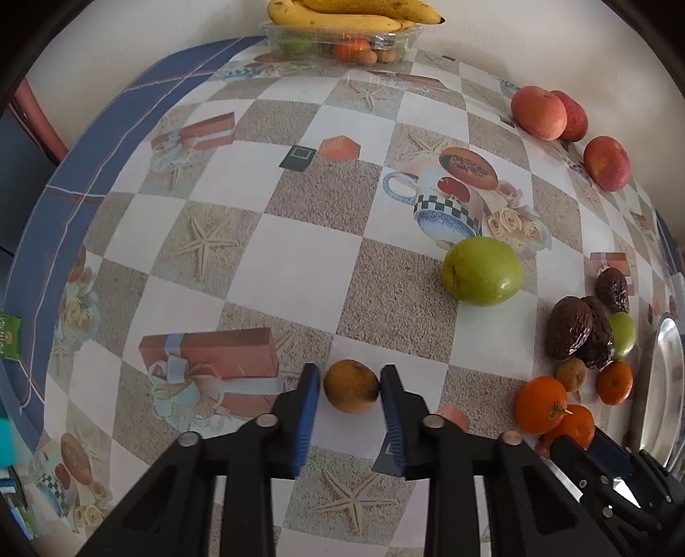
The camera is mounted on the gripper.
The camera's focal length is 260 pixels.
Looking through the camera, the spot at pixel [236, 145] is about 17.2 cm away.
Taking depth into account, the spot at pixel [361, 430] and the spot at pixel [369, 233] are 11.5 cm apart.
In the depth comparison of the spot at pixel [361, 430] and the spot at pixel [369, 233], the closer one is the spot at pixel [361, 430].
